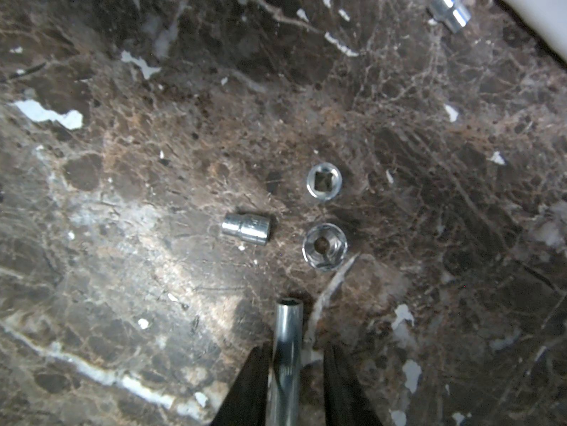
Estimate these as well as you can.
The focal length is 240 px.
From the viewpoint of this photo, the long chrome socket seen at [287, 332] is 0.092 m away.
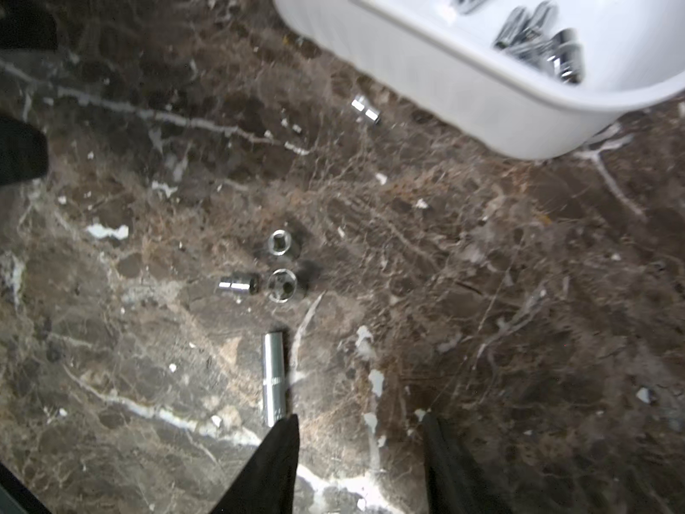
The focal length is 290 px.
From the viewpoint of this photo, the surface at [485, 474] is 0.142 m away.
